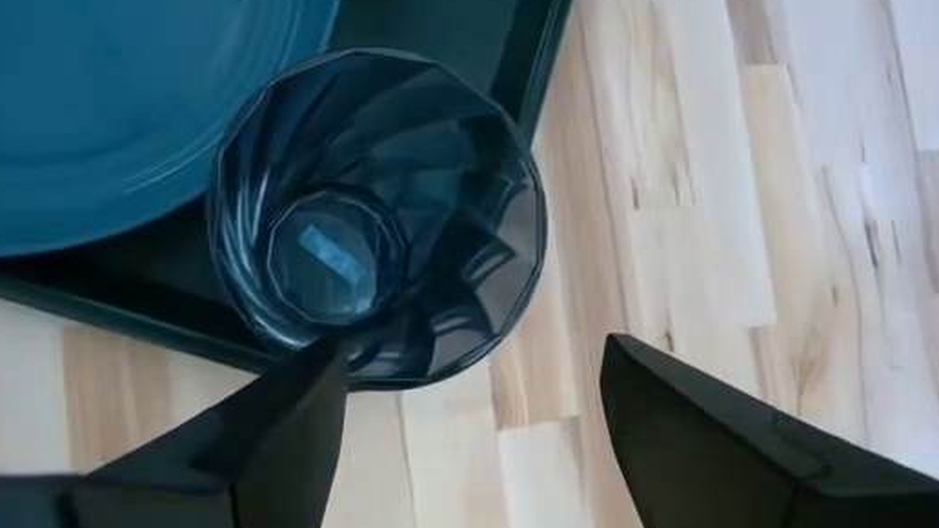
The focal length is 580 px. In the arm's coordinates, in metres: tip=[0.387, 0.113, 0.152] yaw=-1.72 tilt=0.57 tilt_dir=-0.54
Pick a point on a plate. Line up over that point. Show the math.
Plate: pixel (55, 55)
Going straight down, the gripper lands at: (420, 357)
Gap right in the picture: about -0.131 m
Gap up in the picture: about 0.120 m
Picture right, in the arm's axes = (cos(yaw), sin(yaw)) = (cos(-1.72), sin(-1.72)) = (-0.149, -0.989)
Picture up, in the arm's axes = (-sin(yaw), cos(yaw)) = (0.989, -0.149)
Move = gap right * picture right + gap up * picture up = -0.131 * (-0.149, -0.989) + 0.120 * (0.989, -0.149) = (0.138, 0.112) m
Target = tip + move = (0.387, 0.113) + (0.138, 0.112) = (0.525, 0.225) m
Length of the move = sqrt(0.138^2 + 0.112^2) = 0.178 m
Lined up before moving (within 0.02 m)? 0.178 >= 0.02, so no
